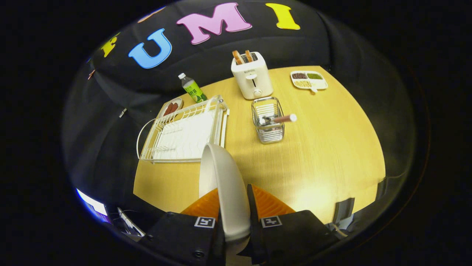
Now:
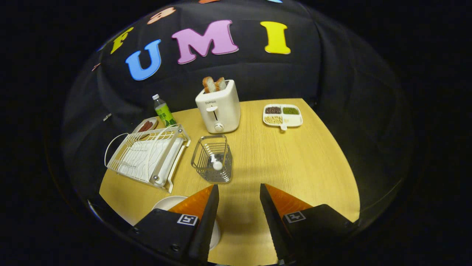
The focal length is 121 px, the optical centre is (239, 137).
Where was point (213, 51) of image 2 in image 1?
[227, 29]
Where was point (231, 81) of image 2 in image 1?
[257, 53]
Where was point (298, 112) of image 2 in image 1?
[321, 77]
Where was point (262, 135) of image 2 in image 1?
[297, 97]
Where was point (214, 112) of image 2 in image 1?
[253, 79]
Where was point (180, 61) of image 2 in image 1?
[193, 42]
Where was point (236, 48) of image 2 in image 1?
[250, 26]
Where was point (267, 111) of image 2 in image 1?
[294, 76]
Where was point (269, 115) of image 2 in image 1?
[298, 80]
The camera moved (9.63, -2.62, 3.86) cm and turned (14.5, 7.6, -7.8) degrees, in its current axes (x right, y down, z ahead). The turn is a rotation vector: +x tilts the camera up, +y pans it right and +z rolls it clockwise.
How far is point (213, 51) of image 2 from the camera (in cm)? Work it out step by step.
In image 1: (227, 29)
Lens distortion: too large to triangulate
Depth by eye ≈ 47.1 cm
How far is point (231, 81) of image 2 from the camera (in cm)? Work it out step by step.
In image 1: (257, 53)
Lens distortion: too large to triangulate
Depth by eye ≈ 44.5 cm
